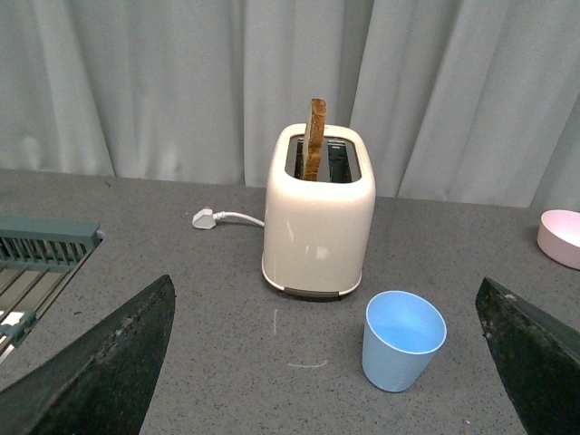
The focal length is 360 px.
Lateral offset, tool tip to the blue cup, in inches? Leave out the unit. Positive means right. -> 4.7
